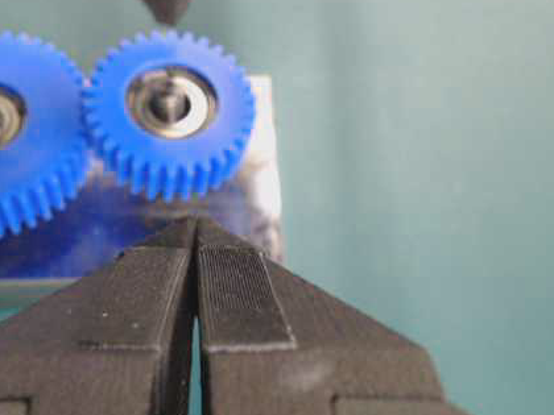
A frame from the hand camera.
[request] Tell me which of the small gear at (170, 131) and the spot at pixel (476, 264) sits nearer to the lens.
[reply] small gear at (170, 131)
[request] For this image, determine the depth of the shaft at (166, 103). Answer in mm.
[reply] 292
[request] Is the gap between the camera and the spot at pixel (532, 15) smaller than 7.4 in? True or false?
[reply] False.
